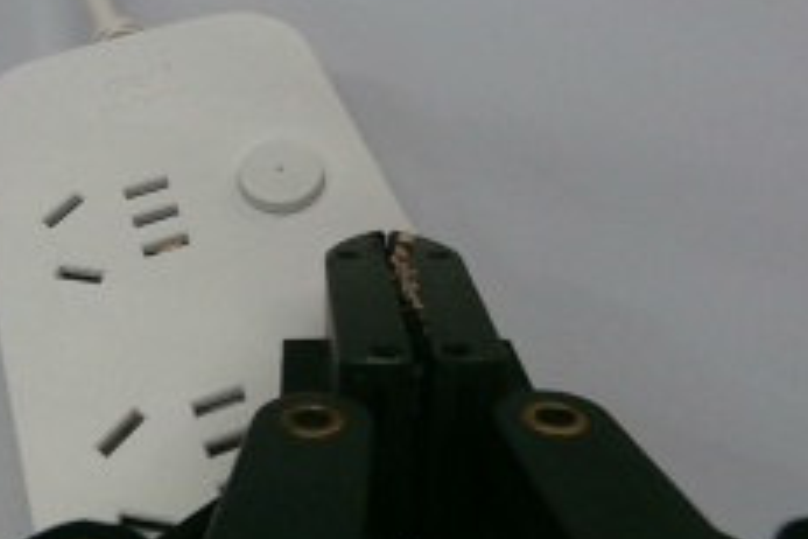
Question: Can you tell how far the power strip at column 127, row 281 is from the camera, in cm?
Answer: 11.9 centimetres, roughly.

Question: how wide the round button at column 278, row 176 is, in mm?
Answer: Approximately 14 millimetres.

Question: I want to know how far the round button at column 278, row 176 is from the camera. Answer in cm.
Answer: Roughly 12.9 centimetres.

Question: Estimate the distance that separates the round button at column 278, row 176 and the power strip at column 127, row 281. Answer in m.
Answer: Best guess: 0.031 metres.

